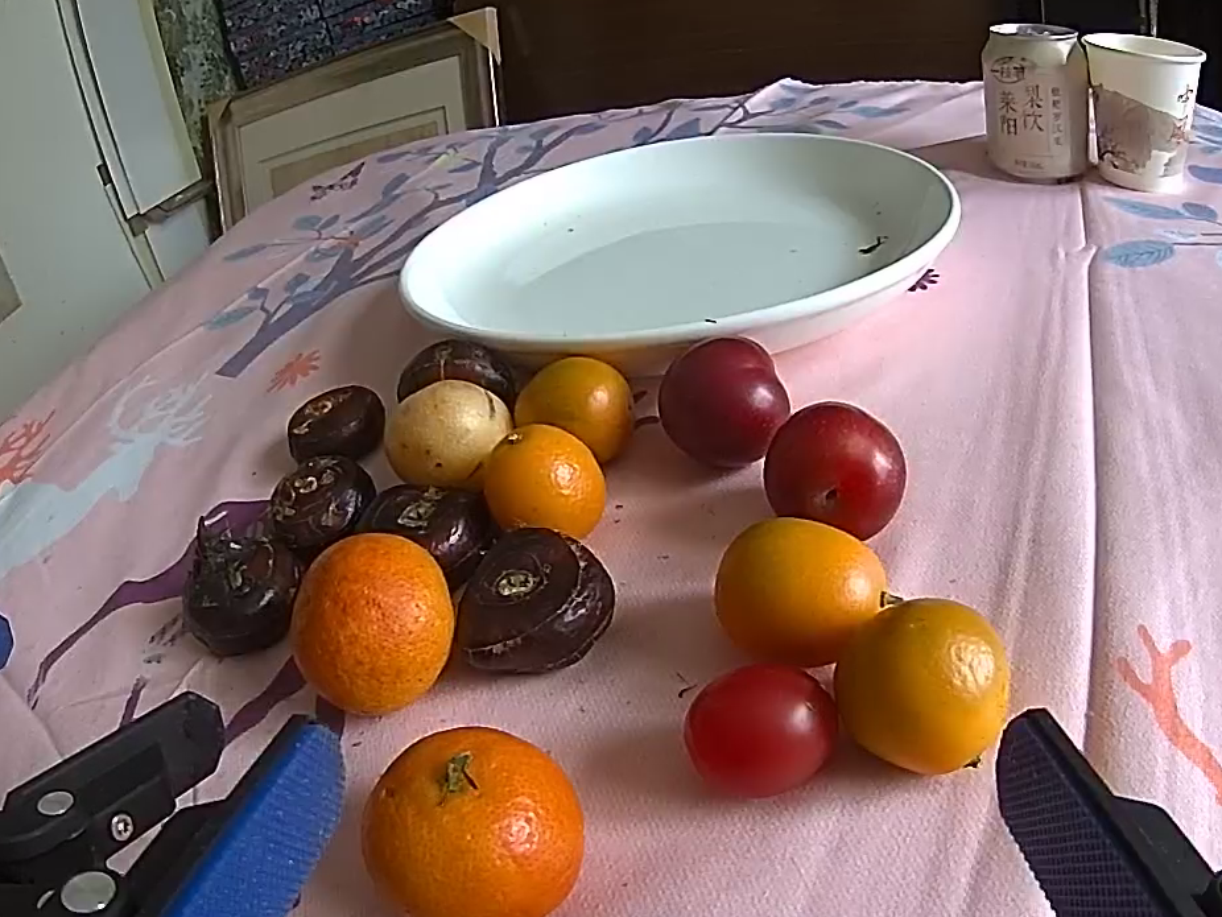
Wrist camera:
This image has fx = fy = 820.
Would swinging the camera right bring the paper cup closer to the middle of the image?
Yes
When pixel columns are numbered from the left, which object has the smaller column index, the paper cup or the smooth orange citrus fruit located at x=473, y=834?
The smooth orange citrus fruit
Leaving out the nearer of the paper cup and the smooth orange citrus fruit located at x=473, y=834 to the camera, is the paper cup the one left?
Yes
If the true camera distance of the smooth orange citrus fruit located at x=473, y=834 were mistakenly recorded as the distance of the paper cup, would the recorded value for the paper cup be too high or too low?
Too low
If the pale yellow fruit located at x=444, y=429 is tapped gently on its left side as the camera sees it, so it shifts a bit, are the cherry tomato located at x=759, y=726 and the pale yellow fruit located at x=444, y=429 further apart or closer together afterwards?
Closer together
